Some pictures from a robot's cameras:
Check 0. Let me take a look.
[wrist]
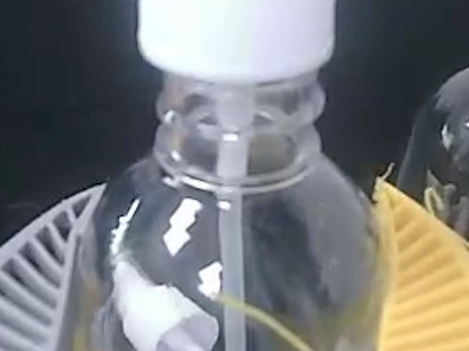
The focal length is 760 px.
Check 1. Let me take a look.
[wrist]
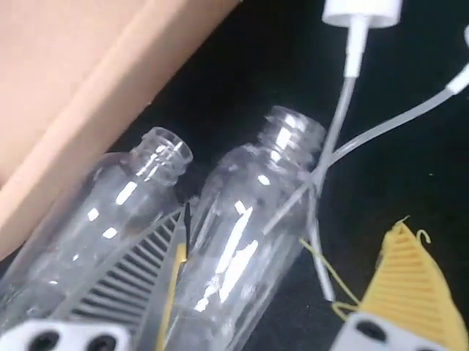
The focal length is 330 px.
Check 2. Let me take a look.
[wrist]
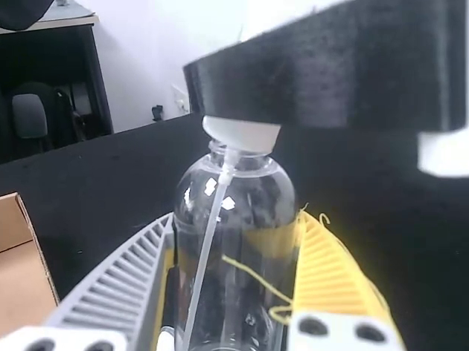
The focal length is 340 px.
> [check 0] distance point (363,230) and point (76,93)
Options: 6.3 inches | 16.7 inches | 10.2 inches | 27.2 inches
10.2 inches
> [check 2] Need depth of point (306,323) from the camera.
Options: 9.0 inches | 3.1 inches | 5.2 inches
3.1 inches
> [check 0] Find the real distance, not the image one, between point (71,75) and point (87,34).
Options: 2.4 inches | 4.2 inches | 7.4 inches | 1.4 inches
1.4 inches
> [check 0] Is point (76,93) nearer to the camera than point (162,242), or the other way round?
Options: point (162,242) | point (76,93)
point (162,242)
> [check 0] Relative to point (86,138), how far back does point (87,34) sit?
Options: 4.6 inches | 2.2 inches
2.2 inches
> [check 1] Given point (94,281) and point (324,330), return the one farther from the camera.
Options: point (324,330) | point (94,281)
point (324,330)
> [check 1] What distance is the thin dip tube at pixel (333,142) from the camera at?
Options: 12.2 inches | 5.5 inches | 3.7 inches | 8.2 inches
5.5 inches
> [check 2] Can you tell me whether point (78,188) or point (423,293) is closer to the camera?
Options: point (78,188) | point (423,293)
point (423,293)
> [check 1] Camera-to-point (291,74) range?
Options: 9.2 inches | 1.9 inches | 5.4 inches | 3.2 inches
5.4 inches
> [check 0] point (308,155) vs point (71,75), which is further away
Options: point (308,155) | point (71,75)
point (71,75)
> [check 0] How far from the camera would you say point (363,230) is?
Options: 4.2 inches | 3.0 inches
4.2 inches
